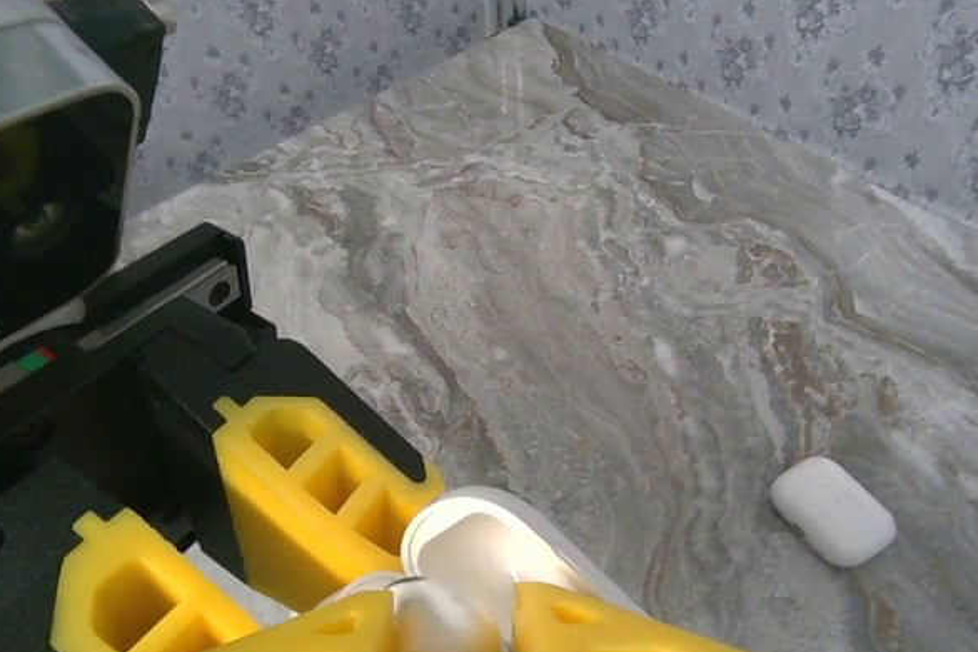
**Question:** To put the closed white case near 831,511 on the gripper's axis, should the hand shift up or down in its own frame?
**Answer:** Down

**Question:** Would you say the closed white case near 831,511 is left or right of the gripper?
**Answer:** Right

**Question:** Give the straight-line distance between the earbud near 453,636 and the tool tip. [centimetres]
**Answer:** About 1.0cm

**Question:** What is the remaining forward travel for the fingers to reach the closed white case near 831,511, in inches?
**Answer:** About 8.4in

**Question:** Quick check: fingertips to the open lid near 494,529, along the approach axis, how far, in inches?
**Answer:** About 0.3in

